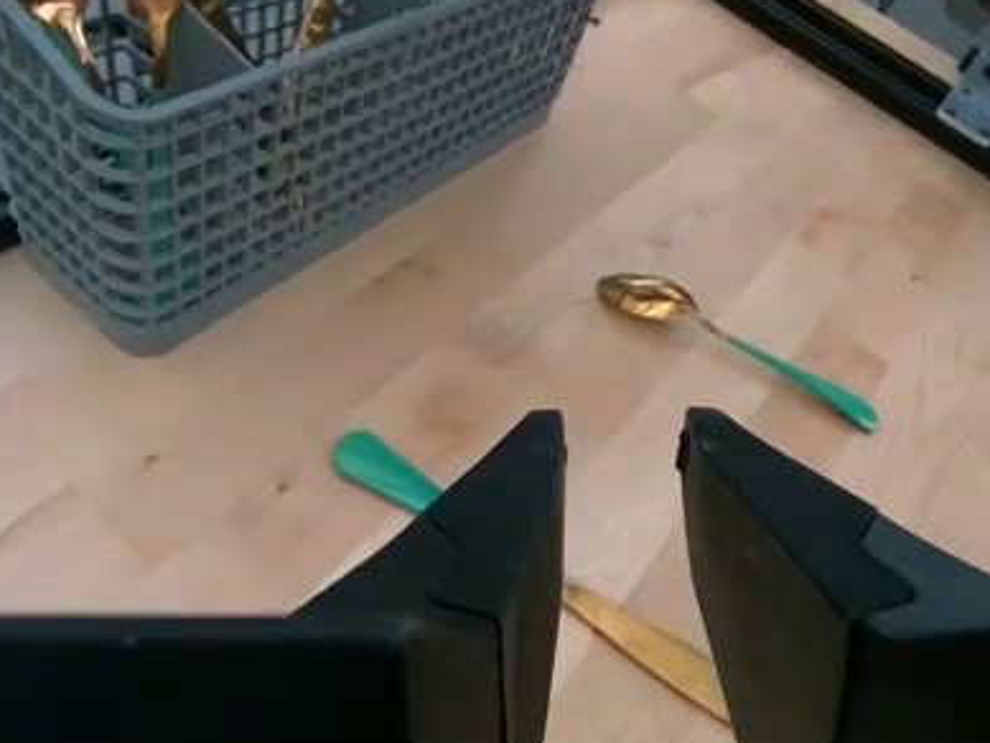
Relative to my gripper, is the spoon located at [713, 334] on the left or the right? right
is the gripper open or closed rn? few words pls Open, jaws apart
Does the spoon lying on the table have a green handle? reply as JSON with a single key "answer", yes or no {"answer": "yes"}
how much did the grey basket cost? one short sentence I can't tell the basket's price from a photo.
What is the remaining forward travel for the fingers to reach the spoon located at [713, 334], in cm? Leave out the unit. 32.5
